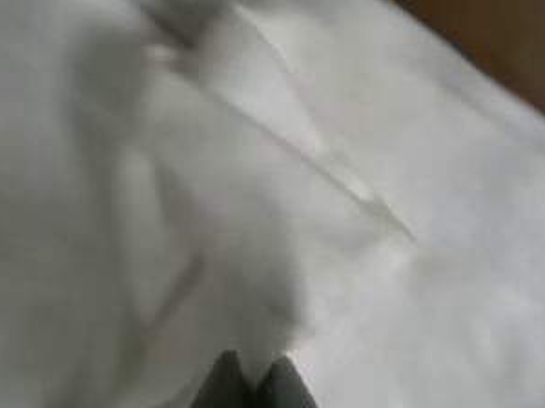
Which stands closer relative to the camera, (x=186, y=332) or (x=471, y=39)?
(x=471, y=39)

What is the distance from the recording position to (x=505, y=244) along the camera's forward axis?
103 millimetres

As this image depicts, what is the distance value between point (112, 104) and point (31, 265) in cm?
4.0

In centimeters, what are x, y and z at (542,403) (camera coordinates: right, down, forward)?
(5.0, 3.7, 11.4)

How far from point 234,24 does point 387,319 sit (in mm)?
60

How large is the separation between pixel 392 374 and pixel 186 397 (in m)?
0.042

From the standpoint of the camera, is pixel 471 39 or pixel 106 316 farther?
pixel 106 316

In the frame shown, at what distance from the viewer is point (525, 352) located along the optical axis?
110mm

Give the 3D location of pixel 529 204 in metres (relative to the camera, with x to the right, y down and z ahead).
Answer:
(0.043, 0.000, 0.100)

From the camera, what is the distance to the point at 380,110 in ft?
0.320

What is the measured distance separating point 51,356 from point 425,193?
0.084 metres

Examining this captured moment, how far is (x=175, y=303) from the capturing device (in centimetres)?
11.5

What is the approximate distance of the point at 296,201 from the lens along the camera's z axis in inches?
4.09

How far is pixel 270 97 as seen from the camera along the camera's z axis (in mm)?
98

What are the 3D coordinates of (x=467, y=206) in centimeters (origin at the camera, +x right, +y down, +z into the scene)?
(3.3, 0.0, 10.1)

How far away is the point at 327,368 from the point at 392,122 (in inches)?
1.97

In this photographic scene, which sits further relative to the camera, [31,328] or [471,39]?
[31,328]

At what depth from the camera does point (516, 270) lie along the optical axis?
0.343 feet

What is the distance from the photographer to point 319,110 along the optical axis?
0.098m

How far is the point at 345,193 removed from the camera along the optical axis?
0.337 feet
